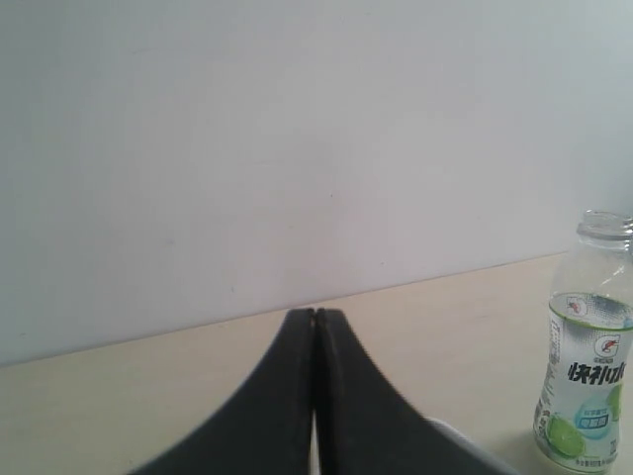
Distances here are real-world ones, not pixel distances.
straight-line distance the spot at pixel column 468, row 25 to the spot at pixel column 541, row 386	48.1 cm
sensor-to-spot at pixel column 468, row 25 distance	68.8 cm
camera range to the spot at pixel column 463, row 332	67.7 cm
the spot at pixel column 565, row 19 / the spot at pixel column 21, row 347 distance	87.9 cm
depth reading for the spot at pixel column 541, row 386	56.5 cm
the spot at pixel column 565, row 19 depth estimate	75.5 cm
